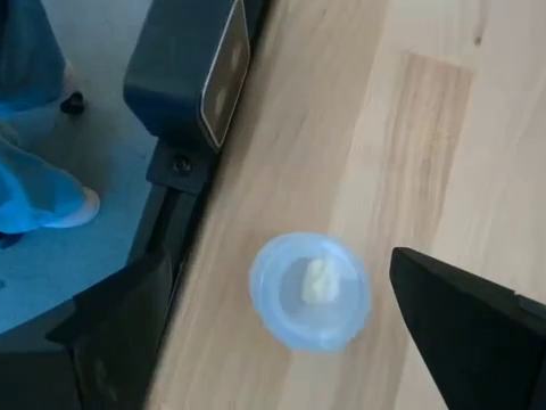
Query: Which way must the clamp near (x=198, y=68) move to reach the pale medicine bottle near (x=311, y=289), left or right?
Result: right
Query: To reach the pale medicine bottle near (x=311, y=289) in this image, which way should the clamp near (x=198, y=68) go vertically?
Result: down
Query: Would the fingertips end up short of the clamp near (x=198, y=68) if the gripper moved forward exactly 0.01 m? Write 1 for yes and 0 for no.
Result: 1
